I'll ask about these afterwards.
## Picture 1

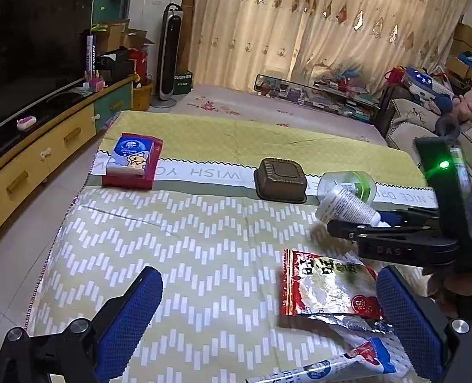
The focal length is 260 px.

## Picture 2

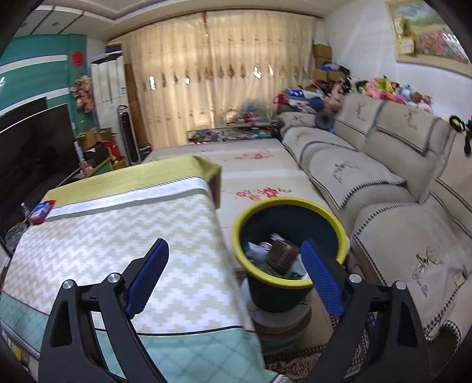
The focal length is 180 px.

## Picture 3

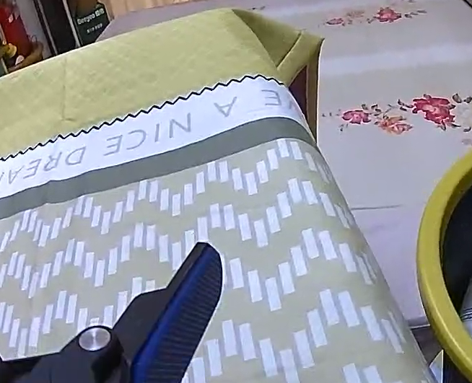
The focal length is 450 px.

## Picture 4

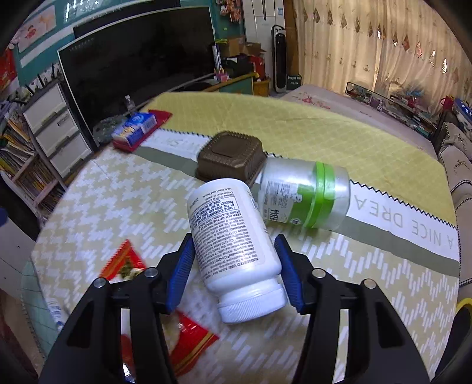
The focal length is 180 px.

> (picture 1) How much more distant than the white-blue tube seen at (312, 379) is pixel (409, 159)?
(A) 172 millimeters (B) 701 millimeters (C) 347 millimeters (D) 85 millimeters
(C)
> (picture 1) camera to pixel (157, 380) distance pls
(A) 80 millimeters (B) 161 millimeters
(B)
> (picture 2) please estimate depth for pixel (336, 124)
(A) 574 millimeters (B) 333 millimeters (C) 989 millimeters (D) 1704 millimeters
(D)
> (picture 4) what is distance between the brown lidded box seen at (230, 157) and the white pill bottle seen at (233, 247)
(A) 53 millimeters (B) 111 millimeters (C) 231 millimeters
(B)
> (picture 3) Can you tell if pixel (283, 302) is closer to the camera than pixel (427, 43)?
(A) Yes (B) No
(A)
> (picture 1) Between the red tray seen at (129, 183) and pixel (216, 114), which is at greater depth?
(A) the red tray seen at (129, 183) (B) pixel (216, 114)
(B)
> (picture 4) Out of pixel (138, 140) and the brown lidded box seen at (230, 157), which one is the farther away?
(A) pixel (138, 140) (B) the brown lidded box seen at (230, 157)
(A)
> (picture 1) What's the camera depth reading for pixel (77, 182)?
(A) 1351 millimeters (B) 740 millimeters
(A)
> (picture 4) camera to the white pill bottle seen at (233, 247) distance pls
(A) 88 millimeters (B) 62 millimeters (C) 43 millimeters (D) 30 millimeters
(A)
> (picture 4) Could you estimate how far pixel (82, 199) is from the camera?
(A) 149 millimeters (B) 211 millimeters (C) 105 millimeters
(B)
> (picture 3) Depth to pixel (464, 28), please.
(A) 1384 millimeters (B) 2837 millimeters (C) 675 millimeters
(A)
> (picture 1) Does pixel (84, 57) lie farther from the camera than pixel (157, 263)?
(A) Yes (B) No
(A)
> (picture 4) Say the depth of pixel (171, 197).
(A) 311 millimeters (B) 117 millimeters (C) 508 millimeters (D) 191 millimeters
(D)
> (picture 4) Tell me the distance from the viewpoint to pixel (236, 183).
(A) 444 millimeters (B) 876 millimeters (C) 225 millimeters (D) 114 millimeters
(D)
